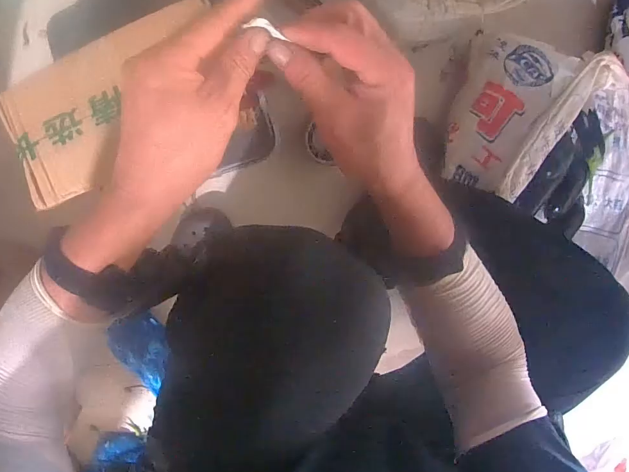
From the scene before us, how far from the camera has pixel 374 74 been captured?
21.9 cm

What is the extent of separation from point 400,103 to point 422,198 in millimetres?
72

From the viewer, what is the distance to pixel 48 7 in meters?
0.51

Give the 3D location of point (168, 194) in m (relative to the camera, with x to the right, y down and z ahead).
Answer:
(-0.082, -0.023, 0.212)

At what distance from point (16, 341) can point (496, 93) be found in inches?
27.51

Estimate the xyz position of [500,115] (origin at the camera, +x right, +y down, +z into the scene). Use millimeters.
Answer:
(315, -170, 573)

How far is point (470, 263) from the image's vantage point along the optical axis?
31.7cm

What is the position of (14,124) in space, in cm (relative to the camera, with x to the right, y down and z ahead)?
(-32.4, -11.4, 32.8)

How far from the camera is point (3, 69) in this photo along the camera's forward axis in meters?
0.52

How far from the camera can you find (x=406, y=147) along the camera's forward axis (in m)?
0.24

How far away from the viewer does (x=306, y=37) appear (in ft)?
0.70

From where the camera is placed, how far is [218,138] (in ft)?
0.70

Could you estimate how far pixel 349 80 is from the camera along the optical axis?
0.23 m

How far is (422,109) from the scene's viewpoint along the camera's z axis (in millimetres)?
735
